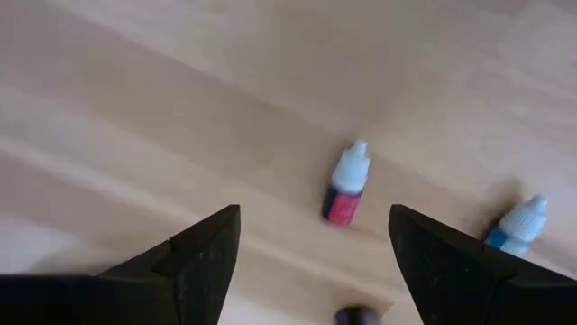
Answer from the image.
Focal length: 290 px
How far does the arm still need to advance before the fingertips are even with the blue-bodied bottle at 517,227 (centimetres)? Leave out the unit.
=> 5
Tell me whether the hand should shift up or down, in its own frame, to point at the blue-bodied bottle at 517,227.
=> down
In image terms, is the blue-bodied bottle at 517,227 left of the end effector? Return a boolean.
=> false
